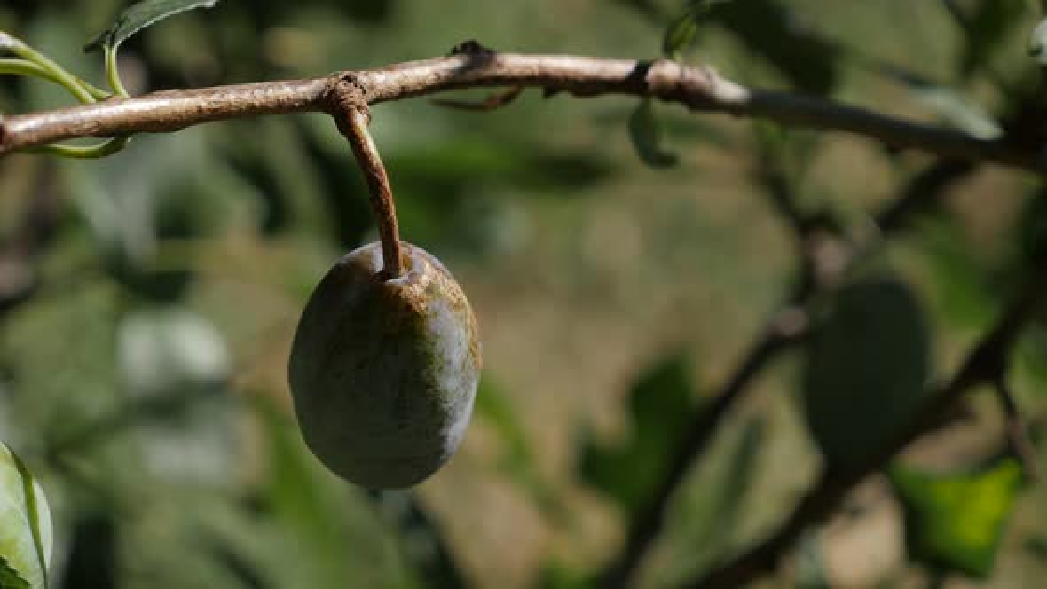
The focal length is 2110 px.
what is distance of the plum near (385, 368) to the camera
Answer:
0.334 m from the camera.
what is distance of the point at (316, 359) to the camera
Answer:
0.336 m from the camera.
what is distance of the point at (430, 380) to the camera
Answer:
0.335 m from the camera.
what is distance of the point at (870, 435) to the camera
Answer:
0.479 m from the camera.
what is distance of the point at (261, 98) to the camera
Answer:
0.303 m from the camera.
